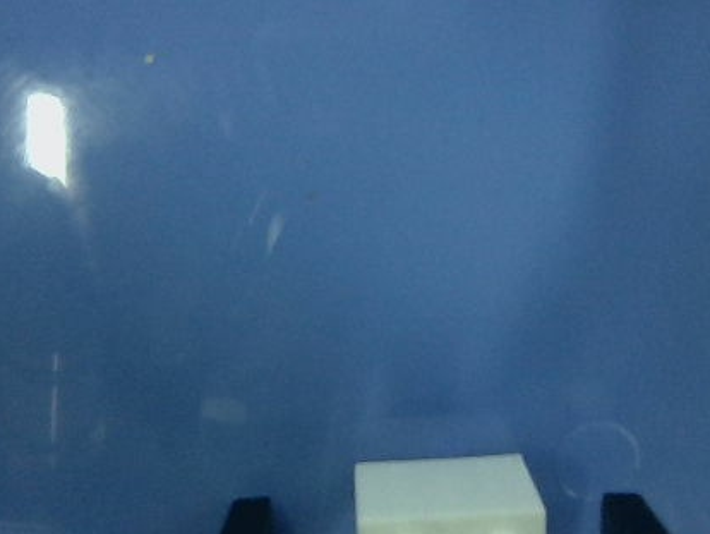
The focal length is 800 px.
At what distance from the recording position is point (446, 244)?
142 millimetres

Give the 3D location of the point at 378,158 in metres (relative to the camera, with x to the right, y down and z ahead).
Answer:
(0.004, -0.019, 0.138)

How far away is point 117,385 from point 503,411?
72mm

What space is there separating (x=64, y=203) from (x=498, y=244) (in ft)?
0.25

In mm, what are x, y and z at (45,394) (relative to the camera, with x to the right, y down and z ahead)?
(-56, 23, 147)

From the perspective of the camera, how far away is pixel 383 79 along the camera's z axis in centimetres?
13.5

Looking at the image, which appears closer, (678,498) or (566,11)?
(566,11)

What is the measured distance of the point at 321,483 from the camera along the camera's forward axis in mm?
153

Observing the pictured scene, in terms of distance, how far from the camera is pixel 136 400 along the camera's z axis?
0.15m

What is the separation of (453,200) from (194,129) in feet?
0.15

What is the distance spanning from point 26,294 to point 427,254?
0.07 metres

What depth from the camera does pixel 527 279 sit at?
14.4cm

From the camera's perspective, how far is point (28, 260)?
141 mm

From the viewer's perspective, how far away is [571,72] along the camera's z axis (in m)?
0.14

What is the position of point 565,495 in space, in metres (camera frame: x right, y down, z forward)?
(0.041, 0.044, 0.154)

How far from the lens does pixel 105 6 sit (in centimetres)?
13.1

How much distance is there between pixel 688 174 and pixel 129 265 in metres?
0.10

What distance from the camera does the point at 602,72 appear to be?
0.444 ft

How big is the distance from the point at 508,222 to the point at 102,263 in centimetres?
7.2
